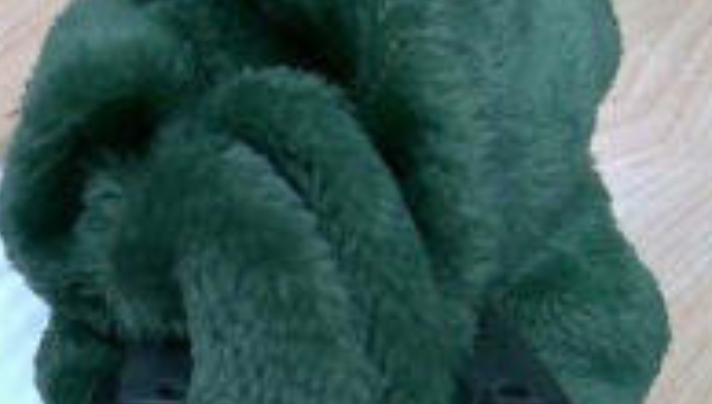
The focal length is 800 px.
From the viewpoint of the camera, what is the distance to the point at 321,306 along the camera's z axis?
0.212ft

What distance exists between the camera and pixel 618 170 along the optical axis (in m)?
0.35

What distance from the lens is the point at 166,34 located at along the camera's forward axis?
3.28 inches

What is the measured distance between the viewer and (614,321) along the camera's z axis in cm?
10.6

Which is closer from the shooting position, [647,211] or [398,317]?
[398,317]

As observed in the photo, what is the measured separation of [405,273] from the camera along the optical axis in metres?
0.07

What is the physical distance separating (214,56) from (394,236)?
0.03m

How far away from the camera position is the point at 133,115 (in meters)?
0.08

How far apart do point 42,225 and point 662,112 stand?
1.065 feet

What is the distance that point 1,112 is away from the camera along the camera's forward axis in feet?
1.17

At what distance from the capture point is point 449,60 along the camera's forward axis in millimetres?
77

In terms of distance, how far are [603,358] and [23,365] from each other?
257 mm

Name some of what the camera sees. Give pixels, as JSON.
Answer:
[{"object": "cloth", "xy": [328, 218]}]

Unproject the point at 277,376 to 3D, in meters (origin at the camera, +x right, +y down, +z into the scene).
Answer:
(-0.006, 0.014, 0.063)

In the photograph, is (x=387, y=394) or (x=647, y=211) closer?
(x=387, y=394)

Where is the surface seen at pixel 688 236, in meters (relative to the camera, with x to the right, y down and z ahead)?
(0.129, 0.015, 0.340)
